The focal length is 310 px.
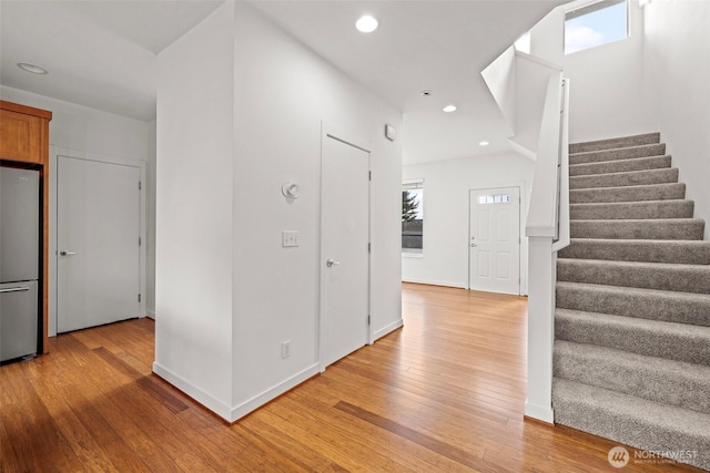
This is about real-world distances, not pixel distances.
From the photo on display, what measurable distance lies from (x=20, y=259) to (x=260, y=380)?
2622 mm

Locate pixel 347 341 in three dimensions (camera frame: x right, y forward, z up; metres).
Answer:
(-0.07, 3.01, -1.02)

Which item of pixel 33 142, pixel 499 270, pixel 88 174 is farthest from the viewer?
pixel 499 270

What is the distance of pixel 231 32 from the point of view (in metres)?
1.97

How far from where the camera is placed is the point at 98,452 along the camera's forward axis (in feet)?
5.57

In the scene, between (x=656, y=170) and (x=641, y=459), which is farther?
(x=656, y=170)

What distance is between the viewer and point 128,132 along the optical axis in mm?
4129

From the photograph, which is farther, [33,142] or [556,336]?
[33,142]

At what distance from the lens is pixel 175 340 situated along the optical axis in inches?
95.2

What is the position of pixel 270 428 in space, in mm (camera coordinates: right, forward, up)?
(-519, 1898, -1174)

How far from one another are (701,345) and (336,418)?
2.24m

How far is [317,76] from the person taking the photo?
102 inches

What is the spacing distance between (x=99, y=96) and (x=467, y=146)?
529 cm

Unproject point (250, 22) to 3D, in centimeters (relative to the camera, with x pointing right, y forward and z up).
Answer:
(-69, 204, 141)

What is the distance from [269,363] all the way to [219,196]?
1.21 meters

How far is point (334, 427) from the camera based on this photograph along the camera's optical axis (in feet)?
6.28

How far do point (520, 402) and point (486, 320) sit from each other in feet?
6.73

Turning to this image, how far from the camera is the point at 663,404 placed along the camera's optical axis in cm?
178

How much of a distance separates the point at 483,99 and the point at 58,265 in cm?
524

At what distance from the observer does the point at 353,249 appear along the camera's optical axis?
3062 millimetres

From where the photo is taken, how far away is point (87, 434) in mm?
1842

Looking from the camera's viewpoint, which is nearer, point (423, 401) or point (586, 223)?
point (423, 401)

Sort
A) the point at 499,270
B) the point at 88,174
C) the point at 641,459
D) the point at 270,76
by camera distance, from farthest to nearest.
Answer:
the point at 499,270 > the point at 88,174 > the point at 270,76 > the point at 641,459
